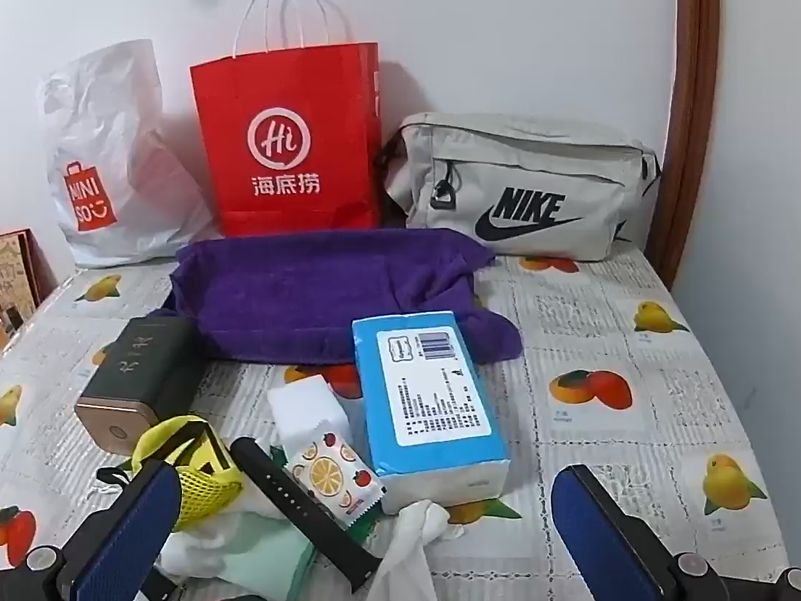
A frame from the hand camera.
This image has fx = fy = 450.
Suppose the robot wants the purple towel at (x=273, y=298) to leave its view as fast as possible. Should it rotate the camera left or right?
right

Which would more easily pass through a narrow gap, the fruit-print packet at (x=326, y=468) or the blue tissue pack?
the fruit-print packet

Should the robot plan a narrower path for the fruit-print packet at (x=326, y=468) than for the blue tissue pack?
yes

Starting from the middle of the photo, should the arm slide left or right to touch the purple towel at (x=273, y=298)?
left

